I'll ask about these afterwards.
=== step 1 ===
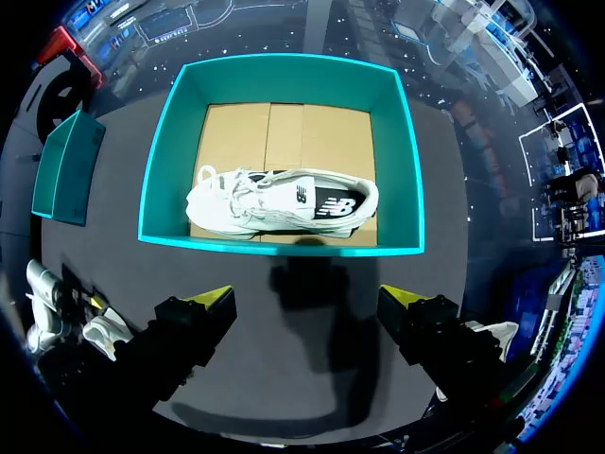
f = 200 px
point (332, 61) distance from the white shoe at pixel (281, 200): 240 mm
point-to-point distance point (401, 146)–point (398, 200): 84 mm
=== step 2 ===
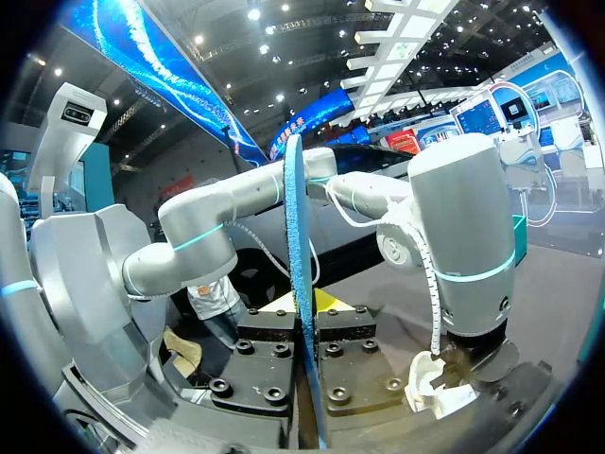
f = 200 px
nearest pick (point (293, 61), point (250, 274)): point (250, 274)
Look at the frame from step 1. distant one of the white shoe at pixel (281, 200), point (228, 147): point (228, 147)
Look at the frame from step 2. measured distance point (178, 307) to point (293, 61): 6831 mm
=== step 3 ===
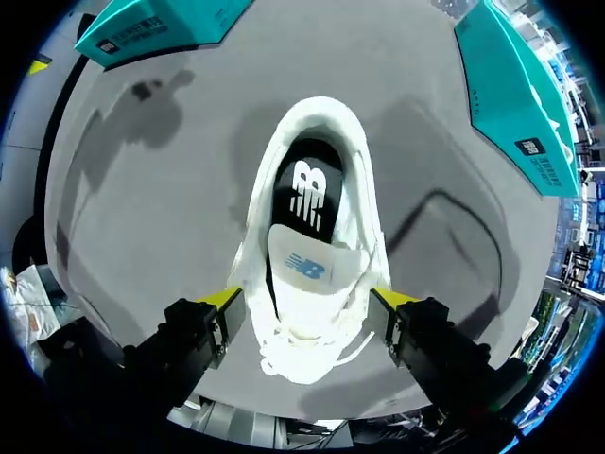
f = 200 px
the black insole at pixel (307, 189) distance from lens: 170 mm
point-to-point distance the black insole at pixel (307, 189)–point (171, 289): 230 mm
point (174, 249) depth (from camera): 215 mm
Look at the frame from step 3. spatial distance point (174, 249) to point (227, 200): 100 mm
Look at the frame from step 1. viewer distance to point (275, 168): 353 mm
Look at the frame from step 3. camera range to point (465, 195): 222 mm
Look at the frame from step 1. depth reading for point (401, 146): 265 mm
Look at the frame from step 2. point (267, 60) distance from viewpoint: 4183 mm
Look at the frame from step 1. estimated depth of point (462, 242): 379 mm
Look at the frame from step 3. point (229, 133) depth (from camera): 207 mm
